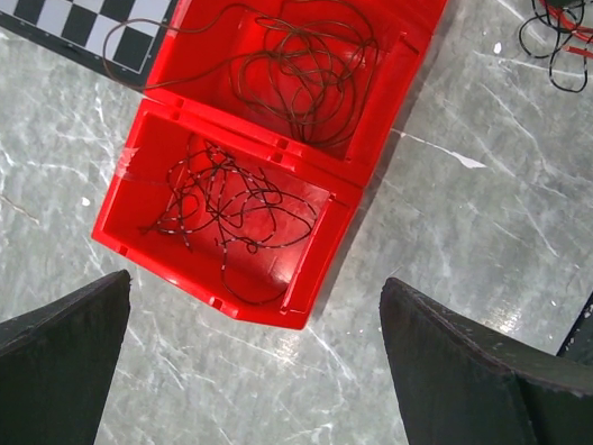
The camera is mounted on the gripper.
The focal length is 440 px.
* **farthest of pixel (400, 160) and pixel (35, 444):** pixel (400, 160)
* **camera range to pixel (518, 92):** 33.7cm
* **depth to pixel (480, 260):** 34.1cm
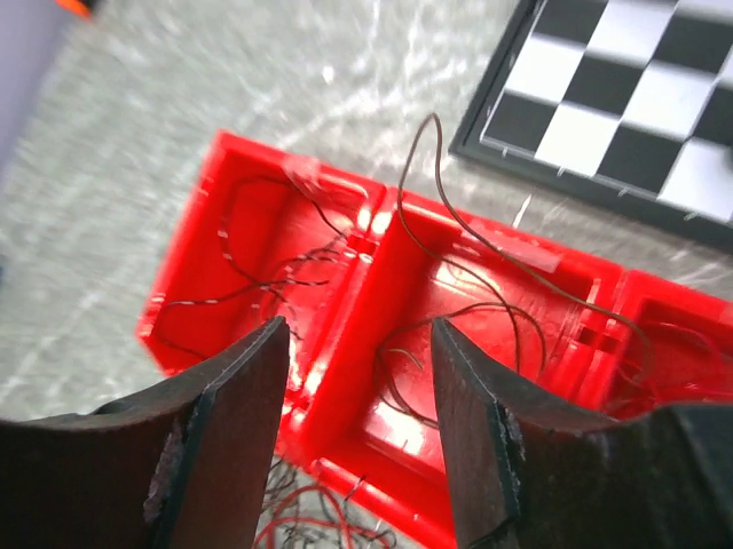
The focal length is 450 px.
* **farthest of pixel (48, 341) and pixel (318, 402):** pixel (48, 341)
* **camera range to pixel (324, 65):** 35.3cm
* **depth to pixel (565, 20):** 27.4cm
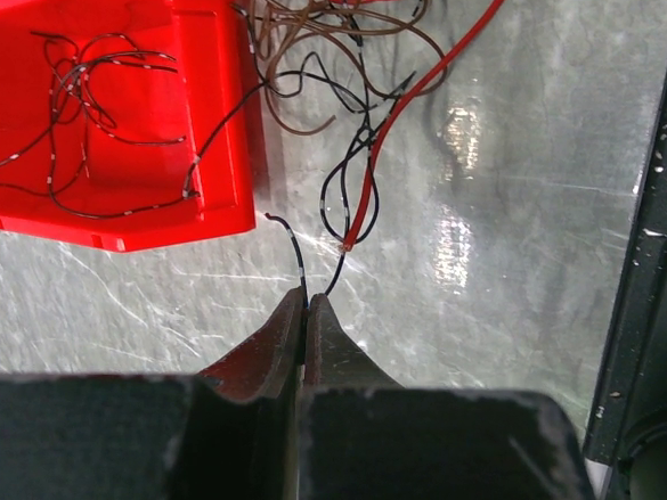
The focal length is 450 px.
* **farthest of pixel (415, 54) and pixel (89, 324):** pixel (89, 324)
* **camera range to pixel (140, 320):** 35.4cm
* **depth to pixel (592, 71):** 17.0cm
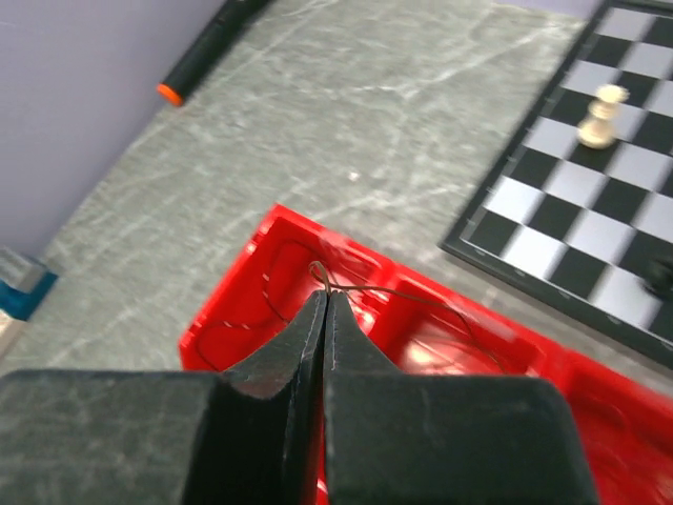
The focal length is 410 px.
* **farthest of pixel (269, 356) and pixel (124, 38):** pixel (124, 38)
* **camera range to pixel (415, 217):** 39.7cm
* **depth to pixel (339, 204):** 42.9cm
